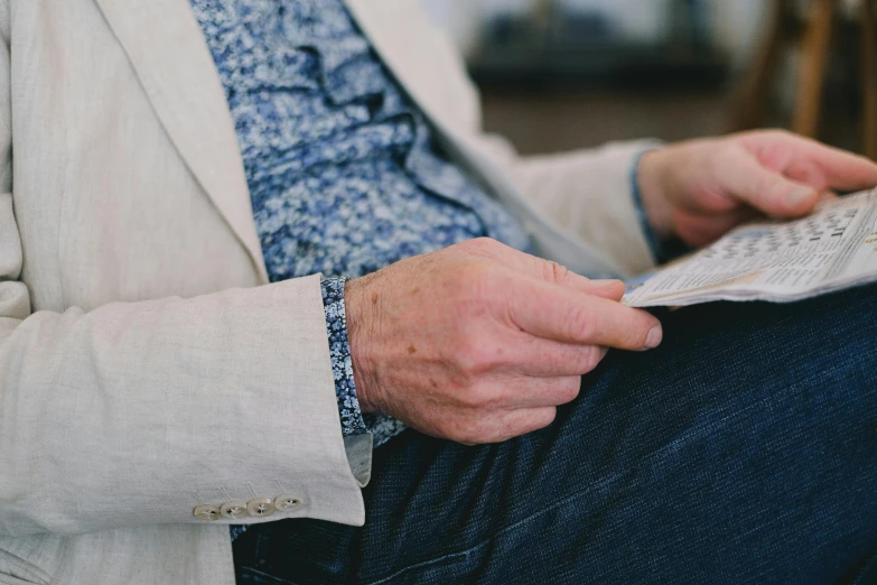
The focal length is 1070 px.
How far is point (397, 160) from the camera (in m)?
0.748
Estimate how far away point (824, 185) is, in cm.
69.9
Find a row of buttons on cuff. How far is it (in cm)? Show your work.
Position in the image: (249, 508)
Edges: (193, 513), (304, 503)
Size in pixels = sqrt((304 - 193)^2 + (513 - 503)^2) = 111 px
Actual size ≈ 5.8 cm
Depth = focal length * actual size / size in pixels = 1070 * 5.8 / 111 = 55.9 cm
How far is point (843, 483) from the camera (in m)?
0.533
